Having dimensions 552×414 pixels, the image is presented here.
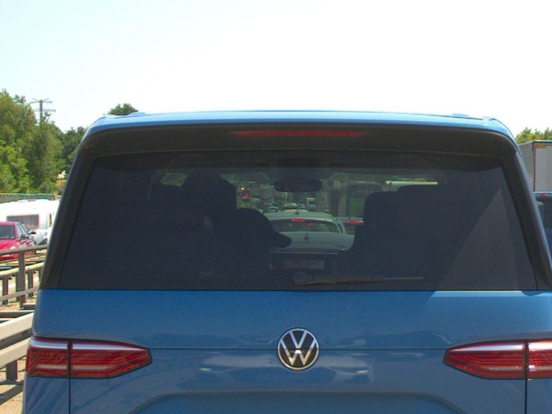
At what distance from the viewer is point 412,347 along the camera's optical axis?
222 inches

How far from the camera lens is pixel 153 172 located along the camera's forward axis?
18.7 ft

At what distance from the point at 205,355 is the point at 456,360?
763mm

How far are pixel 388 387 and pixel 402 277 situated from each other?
0.33 metres

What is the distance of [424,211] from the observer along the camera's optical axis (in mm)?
5801

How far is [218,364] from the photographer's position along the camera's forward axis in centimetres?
561

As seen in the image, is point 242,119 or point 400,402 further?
point 242,119

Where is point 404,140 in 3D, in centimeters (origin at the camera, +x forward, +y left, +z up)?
(565, -39, 20)

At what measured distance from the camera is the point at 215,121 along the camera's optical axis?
597 centimetres

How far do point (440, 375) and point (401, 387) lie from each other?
0.41 feet

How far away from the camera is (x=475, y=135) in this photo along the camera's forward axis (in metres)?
5.80

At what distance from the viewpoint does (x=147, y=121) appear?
235 inches

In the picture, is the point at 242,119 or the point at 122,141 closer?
the point at 122,141

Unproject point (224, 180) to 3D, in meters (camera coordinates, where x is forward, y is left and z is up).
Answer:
(5.75, 0.16, 0.08)

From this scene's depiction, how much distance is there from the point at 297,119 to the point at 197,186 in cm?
53

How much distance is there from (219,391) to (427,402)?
2.09 ft

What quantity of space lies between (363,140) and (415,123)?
2.44 ft

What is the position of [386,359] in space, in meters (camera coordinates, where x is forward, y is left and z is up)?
(5.60, -0.34, -0.46)

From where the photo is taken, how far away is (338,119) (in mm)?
6055

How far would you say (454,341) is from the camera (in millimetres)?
5639
